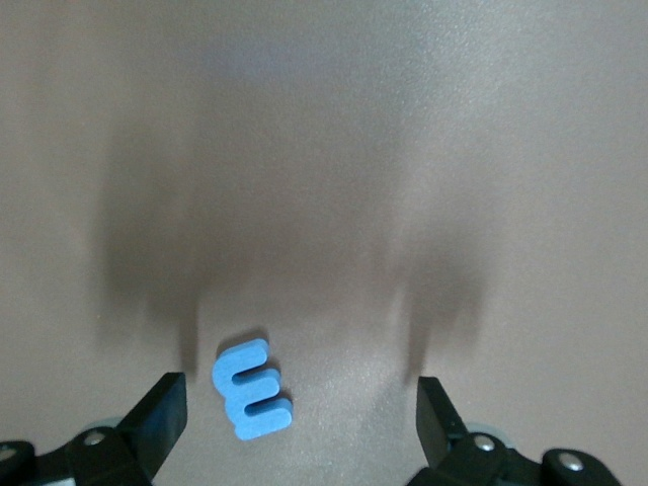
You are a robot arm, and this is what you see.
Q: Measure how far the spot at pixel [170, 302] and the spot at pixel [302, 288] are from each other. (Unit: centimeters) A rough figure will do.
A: 5 centimeters
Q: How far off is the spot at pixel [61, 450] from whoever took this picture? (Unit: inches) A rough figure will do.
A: 4 inches
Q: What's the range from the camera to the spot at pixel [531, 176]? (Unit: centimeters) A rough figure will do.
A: 15 centimeters
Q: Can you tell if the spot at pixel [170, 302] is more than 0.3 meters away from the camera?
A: No
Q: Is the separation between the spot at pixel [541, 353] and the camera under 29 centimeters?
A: Yes
